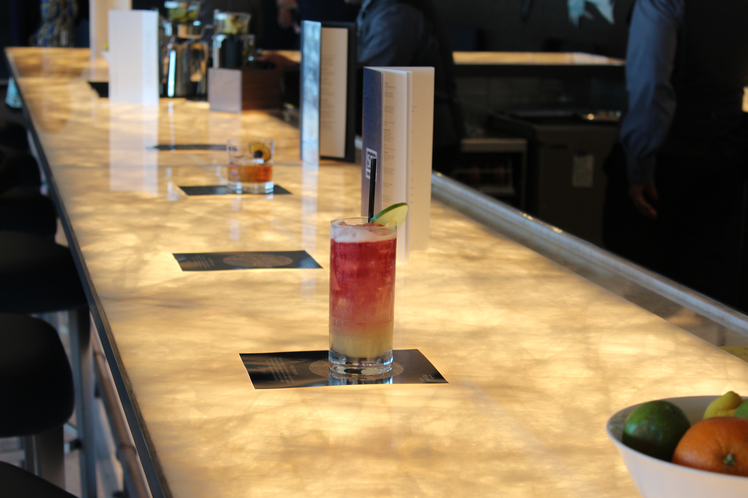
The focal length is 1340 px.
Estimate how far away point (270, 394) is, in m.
1.250
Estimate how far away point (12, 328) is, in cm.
185.0
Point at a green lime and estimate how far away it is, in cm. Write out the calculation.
Pixel: (655, 428)
Endpoints: (622, 440), (687, 419)
Size in pixels = √((687 - 622)² + (440 - 419)²) = 68 px
Real size ≈ 5.2 cm
Distance = focal length · real size / size in pixels = 1340 · 5.2 / 68 = 102.5 cm
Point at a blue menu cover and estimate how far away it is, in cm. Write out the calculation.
Pixel: (372, 137)
Endpoints: (372, 69), (375, 212)
Size in pixels = √((375 - 372)² + (212 - 69)²) = 143 px
Real size ≈ 18.7 cm
Distance = focal length · real size / size in pixels = 1340 · 18.7 / 143 = 175.2 cm
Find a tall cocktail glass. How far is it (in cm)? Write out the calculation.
Pixel: (362, 296)
Endpoints: (360, 375), (362, 218)
Size in pixels = √((362 - 360)² + (375 - 218)²) = 157 px
Real size ≈ 15.2 cm
Distance = focal length · real size / size in pixels = 1340 · 15.2 / 157 = 129.7 cm
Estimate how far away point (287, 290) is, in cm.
156.5
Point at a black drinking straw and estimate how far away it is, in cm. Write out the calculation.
Pixel: (372, 186)
Endpoints: (370, 222), (373, 157)
Size in pixels = √((373 - 370)² + (222 - 157)²) = 65 px
Real size ≈ 6.5 cm
Distance = focal length · real size / size in pixels = 1340 · 6.5 / 65 = 134.0 cm
